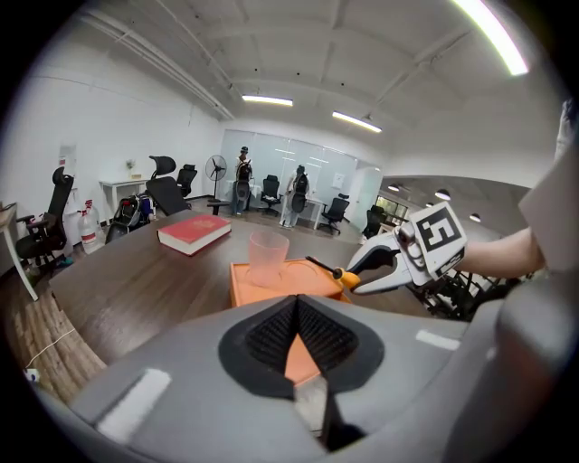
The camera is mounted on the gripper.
[request] Would a 5 inches slot accommodate the cup located at x=270, y=260 widthwise? (yes/no)
[reply] Yes.
[request] The cup located at x=270, y=260: how long?
[reply] 4.5 inches.
[request] What's the camera depth reading for the cup located at x=270, y=260?
[reply] 9.3 inches.
